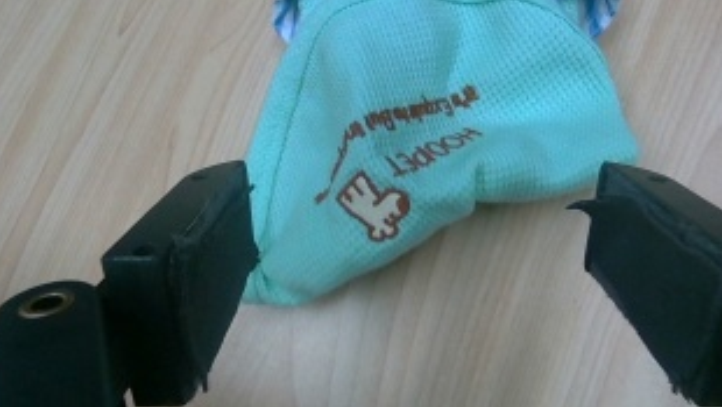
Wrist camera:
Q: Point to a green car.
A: I don't see the green car anywhere in the frame.
